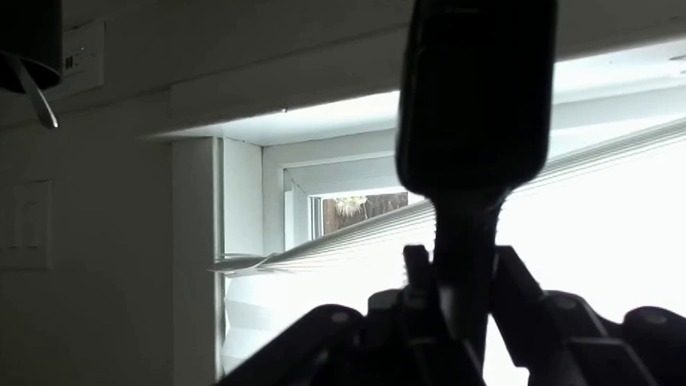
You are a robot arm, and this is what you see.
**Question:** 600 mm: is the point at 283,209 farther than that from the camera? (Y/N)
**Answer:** Y

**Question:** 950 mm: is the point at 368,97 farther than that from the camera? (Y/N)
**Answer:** N

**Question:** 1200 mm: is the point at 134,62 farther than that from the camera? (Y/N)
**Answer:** N

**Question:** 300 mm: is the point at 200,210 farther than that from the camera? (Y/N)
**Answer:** Y

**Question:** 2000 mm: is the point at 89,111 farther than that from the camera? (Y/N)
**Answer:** N

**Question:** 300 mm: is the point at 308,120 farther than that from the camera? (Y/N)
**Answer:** Y

